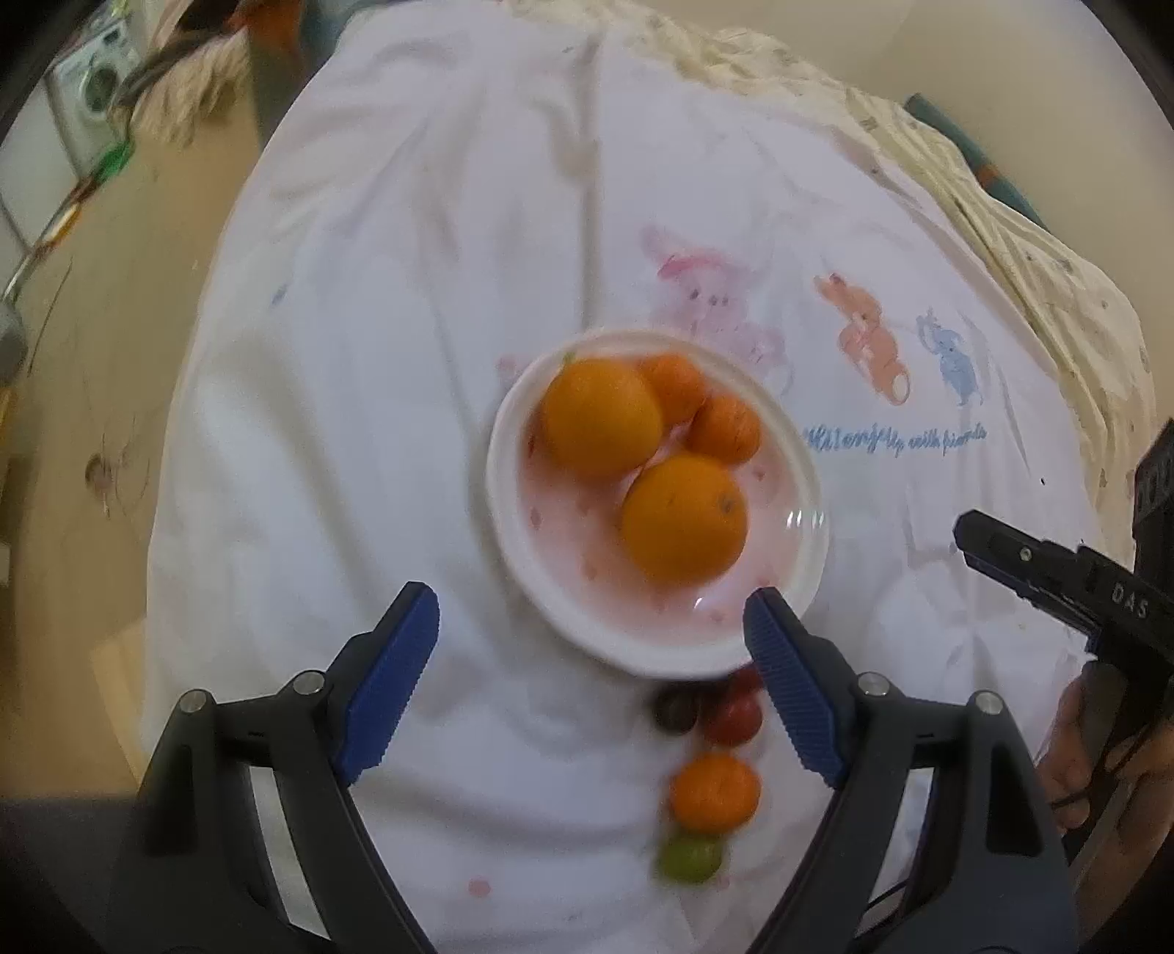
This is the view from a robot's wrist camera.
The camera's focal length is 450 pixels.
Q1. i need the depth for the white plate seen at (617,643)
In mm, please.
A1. That's 192mm.

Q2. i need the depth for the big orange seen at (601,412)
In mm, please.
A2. That's 204mm.

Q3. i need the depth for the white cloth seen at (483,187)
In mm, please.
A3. That's 283mm.

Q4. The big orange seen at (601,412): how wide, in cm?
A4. It measures about 5.7cm.

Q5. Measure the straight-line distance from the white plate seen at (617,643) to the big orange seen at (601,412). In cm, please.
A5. approx 10.5cm

